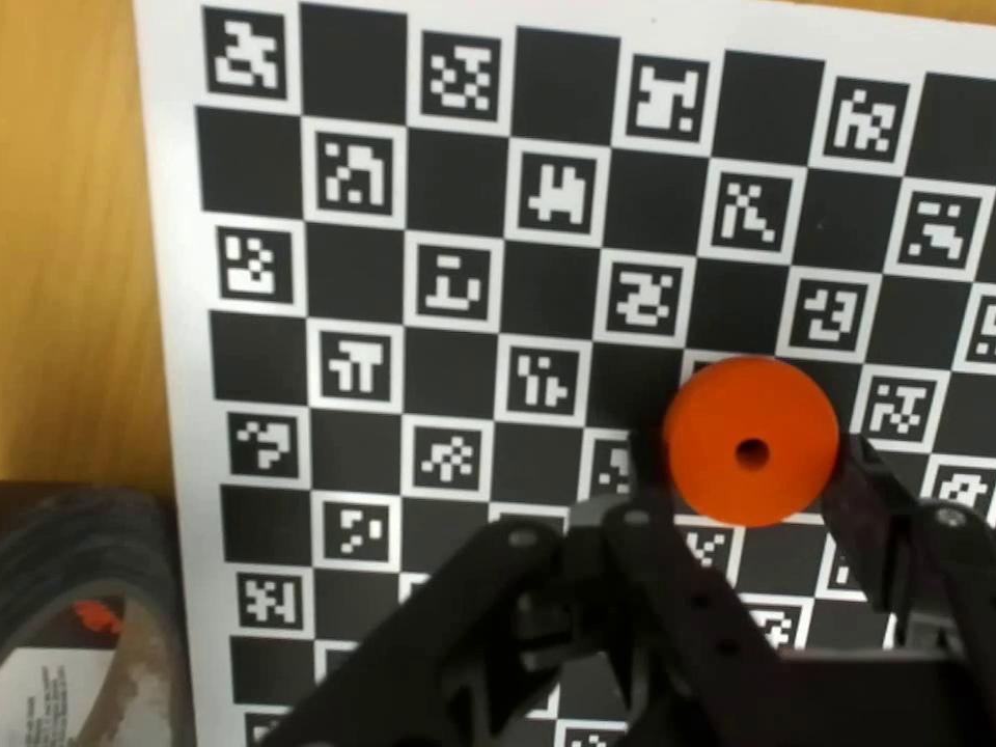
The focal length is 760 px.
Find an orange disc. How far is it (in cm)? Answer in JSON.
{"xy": [748, 421], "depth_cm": 15.5}
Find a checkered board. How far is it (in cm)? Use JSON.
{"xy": [513, 203], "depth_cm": 15.3}
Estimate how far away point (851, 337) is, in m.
0.165
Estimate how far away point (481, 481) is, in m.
0.172
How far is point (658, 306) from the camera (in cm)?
16.1
